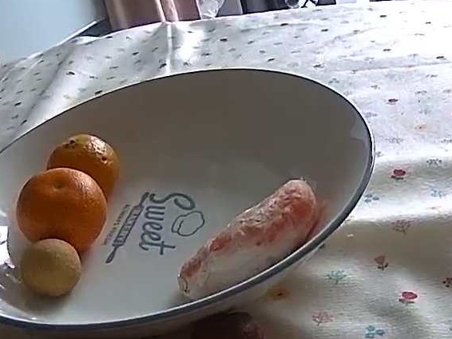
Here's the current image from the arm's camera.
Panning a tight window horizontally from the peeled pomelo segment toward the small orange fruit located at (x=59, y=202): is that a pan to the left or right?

left

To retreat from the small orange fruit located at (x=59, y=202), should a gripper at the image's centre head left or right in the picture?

right

